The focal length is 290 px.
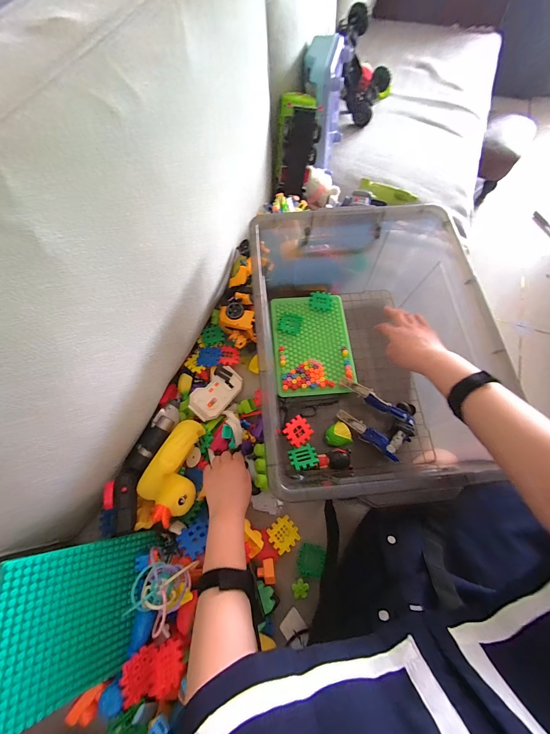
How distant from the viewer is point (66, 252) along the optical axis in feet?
0.996

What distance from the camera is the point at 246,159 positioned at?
0.586m

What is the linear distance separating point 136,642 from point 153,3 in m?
0.828

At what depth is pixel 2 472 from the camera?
304mm

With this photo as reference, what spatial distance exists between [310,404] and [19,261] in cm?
50.9

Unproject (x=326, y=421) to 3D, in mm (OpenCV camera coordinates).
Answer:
(111, 118, 637)

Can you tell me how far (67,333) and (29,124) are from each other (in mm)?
189

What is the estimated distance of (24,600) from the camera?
14.29 inches

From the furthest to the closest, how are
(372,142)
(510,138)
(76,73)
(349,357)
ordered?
(510,138), (372,142), (349,357), (76,73)

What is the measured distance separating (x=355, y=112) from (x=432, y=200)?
0.424 meters

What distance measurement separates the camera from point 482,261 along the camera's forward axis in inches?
56.32

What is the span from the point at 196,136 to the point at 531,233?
1580 millimetres

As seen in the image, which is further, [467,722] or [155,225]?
[155,225]

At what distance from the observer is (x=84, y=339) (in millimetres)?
343

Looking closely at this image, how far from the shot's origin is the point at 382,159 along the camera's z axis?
908 mm

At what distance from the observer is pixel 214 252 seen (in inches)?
22.39

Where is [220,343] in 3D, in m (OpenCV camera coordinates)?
(-0.128, -0.055, 0.686)

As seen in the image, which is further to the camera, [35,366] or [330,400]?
[330,400]

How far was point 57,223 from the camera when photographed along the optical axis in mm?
291

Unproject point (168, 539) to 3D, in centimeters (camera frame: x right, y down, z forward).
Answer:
(-18.4, 29.8, 50.7)

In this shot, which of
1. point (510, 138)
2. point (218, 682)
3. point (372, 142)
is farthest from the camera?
point (510, 138)

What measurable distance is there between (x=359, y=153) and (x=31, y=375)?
3.564 feet

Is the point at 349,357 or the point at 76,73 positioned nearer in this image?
the point at 76,73
